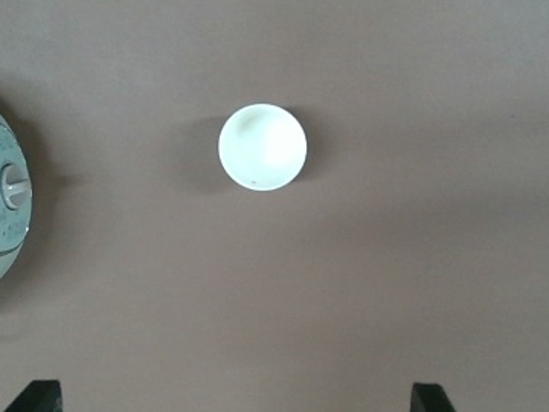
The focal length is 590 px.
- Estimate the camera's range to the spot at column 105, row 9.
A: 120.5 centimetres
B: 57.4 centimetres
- B: 57.4 centimetres
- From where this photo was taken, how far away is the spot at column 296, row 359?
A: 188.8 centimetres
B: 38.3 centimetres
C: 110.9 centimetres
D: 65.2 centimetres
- D: 65.2 centimetres
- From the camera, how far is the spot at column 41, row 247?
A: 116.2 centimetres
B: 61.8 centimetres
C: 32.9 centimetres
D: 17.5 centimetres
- B: 61.8 centimetres
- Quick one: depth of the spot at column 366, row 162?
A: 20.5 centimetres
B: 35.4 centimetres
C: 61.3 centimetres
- C: 61.3 centimetres
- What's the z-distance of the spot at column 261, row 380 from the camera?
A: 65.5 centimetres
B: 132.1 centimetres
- A: 65.5 centimetres
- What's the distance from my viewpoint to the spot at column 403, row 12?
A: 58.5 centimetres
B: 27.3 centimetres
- A: 58.5 centimetres
